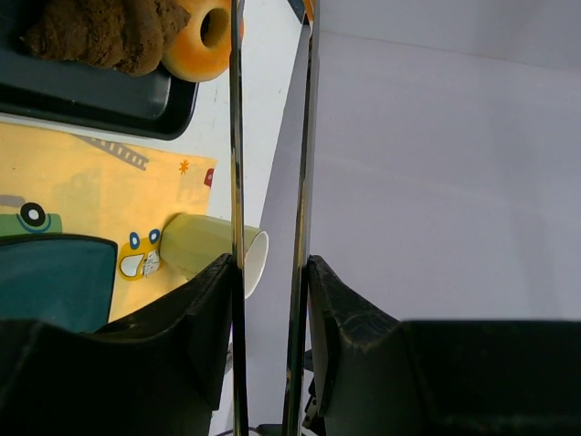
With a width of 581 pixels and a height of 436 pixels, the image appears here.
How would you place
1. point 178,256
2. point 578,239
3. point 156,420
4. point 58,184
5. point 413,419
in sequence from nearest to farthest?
point 413,419
point 156,420
point 58,184
point 178,256
point 578,239

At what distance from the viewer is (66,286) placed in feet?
0.887

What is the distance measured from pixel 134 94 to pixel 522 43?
0.623m

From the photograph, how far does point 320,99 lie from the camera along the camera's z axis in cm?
75.2

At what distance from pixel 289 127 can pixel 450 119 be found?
32.0 cm

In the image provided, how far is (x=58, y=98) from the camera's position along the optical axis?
0.808 feet

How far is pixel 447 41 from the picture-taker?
655mm

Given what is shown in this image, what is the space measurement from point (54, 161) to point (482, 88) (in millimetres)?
702

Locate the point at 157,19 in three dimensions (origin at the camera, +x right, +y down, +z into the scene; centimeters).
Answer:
(-9.0, -13.4, 23.9)

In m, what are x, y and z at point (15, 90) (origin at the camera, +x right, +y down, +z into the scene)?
(-0.171, -0.080, 0.218)

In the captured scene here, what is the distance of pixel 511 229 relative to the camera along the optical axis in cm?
68.2

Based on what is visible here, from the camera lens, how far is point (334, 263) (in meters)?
0.779

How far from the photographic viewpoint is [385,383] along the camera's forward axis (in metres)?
0.048

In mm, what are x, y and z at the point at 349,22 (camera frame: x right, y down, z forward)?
(112, -371, 682)

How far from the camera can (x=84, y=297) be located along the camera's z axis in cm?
29.3

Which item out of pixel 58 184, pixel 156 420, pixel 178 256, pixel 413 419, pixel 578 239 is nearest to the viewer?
pixel 413 419

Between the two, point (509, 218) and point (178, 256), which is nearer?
point (178, 256)

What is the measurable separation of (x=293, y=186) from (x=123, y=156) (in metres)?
0.487

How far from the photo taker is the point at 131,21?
22.8 centimetres

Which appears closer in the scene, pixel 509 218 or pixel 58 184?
pixel 58 184

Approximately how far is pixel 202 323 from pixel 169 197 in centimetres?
34.2

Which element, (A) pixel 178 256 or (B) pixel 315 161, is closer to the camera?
(A) pixel 178 256

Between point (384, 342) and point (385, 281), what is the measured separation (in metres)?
0.747
